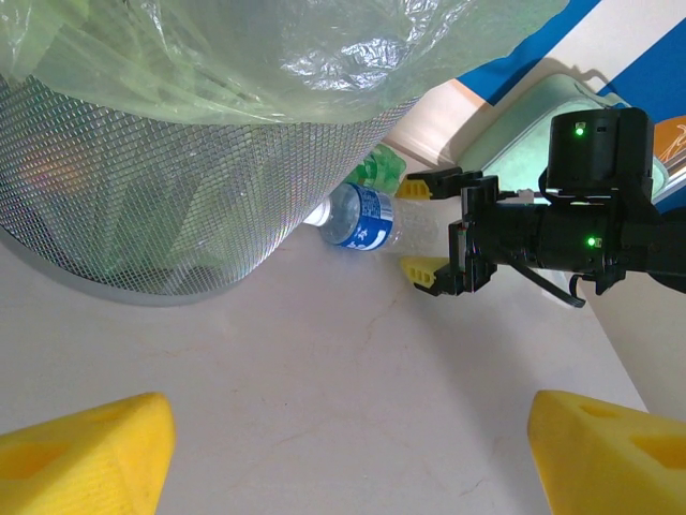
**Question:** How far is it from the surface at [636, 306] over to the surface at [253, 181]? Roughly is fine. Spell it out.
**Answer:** eight hundred thirty-three millimetres

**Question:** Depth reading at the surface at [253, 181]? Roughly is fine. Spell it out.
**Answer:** two hundred eighteen millimetres

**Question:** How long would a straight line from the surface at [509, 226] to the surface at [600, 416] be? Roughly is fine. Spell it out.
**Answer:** two hundred ninety-six millimetres

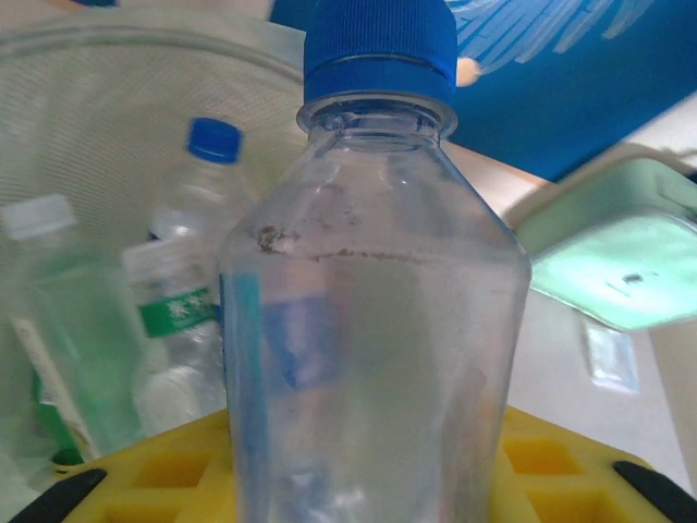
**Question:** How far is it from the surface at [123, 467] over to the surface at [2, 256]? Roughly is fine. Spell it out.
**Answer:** one hundred ninety-nine millimetres

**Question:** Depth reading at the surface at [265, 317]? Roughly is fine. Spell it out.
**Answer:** sixty-five millimetres

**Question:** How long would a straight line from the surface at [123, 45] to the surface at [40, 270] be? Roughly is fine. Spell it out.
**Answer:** one hundred twenty-one millimetres

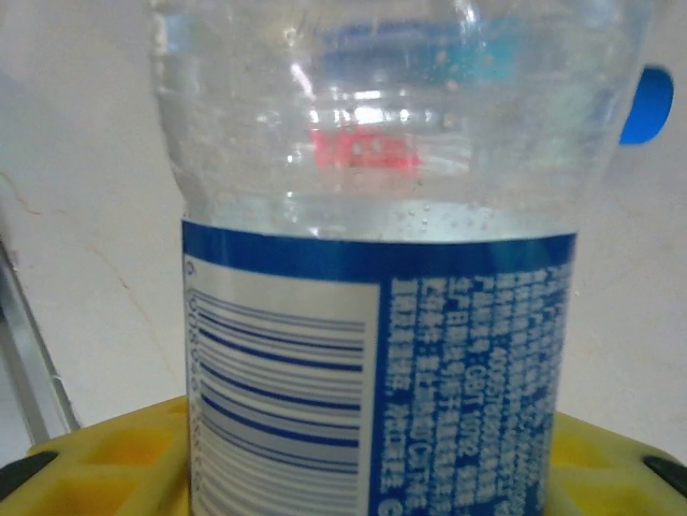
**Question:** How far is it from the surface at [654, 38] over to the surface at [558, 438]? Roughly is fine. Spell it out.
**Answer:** two hundred twenty-three millimetres

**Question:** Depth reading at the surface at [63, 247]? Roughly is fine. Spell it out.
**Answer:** two hundred thirty-eight millimetres

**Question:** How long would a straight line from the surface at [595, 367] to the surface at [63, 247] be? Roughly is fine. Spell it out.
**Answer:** two hundred seventy-six millimetres

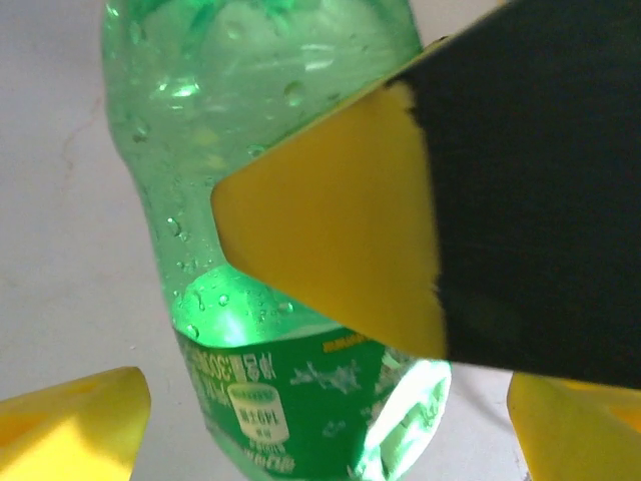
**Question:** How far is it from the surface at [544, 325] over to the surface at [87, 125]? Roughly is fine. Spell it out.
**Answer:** two hundred ninety-five millimetres

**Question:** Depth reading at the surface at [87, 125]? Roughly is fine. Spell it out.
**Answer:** two hundred sixty millimetres

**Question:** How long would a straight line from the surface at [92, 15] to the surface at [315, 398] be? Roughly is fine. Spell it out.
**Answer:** three hundred seventy-eight millimetres

